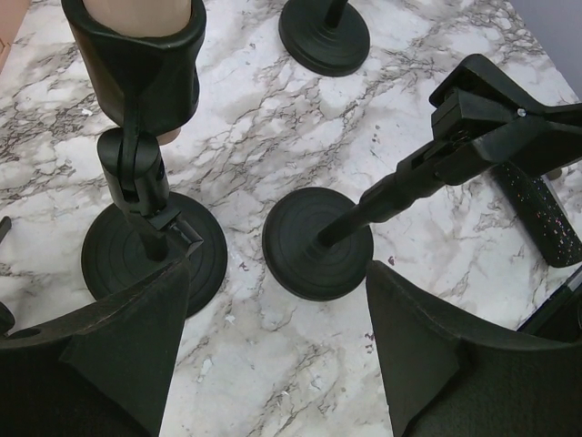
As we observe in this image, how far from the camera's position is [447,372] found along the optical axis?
0.231 feet

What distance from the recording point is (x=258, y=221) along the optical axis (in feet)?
1.100

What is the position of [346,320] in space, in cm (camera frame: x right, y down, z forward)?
(5.0, 9.2, 33.3)

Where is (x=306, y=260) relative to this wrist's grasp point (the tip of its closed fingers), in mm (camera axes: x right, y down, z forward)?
(18, 15, 174)

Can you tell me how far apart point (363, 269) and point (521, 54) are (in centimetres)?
45.7

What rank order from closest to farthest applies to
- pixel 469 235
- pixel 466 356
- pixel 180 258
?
pixel 466 356
pixel 180 258
pixel 469 235

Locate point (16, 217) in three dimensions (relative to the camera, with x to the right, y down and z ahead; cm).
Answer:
(-21.7, -0.5, 27.6)

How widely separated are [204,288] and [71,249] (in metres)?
0.109

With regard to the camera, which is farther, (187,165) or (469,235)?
(469,235)

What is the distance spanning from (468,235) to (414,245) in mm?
77

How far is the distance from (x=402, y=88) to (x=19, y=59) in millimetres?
399

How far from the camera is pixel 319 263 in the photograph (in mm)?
326

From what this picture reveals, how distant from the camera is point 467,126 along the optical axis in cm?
14.2

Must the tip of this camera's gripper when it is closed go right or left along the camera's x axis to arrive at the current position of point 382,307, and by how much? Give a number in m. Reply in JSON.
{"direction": "right", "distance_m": 0.037}

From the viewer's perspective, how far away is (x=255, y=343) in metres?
0.304

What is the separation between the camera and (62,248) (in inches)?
11.00

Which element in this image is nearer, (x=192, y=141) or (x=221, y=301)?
(x=221, y=301)

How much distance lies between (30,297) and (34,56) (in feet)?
0.701

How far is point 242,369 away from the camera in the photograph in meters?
0.294

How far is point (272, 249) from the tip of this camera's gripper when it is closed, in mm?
171

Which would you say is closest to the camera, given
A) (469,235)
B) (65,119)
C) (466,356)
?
(466,356)

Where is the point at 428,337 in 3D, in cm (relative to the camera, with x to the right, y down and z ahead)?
(3.1, 2.6, 8.1)

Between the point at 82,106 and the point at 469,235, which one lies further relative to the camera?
the point at 469,235

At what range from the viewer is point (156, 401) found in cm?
11.2

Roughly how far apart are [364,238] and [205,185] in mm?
160

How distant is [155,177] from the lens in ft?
0.447

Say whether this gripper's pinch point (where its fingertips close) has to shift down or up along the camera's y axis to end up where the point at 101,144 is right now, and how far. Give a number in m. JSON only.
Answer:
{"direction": "up", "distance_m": 0.046}
